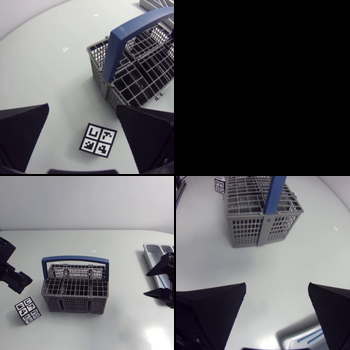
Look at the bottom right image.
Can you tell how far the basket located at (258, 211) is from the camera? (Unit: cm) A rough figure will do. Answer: The camera is 17 centimetres from the basket located at (258, 211).
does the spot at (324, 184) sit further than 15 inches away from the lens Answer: yes
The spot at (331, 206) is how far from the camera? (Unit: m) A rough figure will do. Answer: Maybe 0.43 metres.
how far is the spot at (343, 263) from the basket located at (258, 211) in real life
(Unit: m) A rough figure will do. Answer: Approximately 0.33 metres.
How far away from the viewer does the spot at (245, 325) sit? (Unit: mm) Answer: The camera is 212 millimetres from the spot at (245, 325).
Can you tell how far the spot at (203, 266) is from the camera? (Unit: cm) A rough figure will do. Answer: Depth: 24 centimetres.
